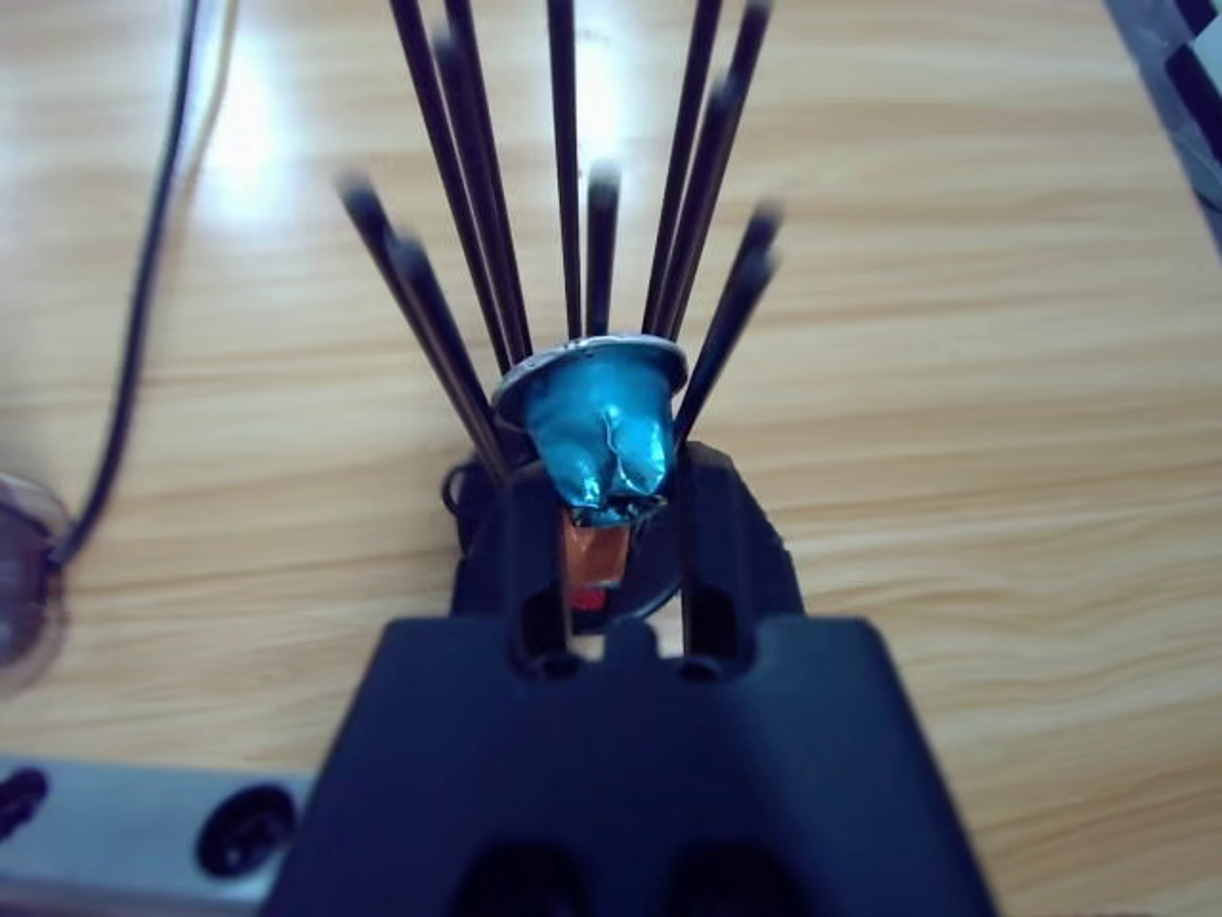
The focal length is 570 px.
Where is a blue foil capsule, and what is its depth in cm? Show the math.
Location: (587, 400)
Edge pixels: (589, 339), (589, 524)
Span in the image = 524 − 339 = 185 px
Physical span ≈ 3.4 cm
Distance from the camera = focal length × physical span / span in the image = 570 × 3.4 / 185 = 10.5 cm
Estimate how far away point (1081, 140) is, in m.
0.334
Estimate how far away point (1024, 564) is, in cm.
26.8
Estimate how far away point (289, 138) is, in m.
0.290
